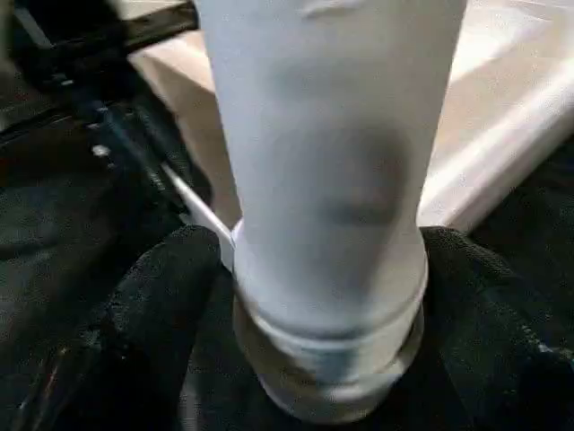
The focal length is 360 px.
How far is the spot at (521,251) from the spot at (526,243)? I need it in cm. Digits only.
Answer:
0.6
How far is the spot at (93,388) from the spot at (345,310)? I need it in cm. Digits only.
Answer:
4.2
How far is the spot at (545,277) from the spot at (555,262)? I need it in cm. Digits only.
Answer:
1.2
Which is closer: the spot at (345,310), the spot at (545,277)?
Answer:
spot at (345,310)
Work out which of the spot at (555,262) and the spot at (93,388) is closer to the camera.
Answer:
spot at (93,388)
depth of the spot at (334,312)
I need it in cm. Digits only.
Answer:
6.7
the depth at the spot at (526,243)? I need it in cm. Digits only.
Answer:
17.0
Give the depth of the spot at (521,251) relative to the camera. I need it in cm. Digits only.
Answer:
16.7
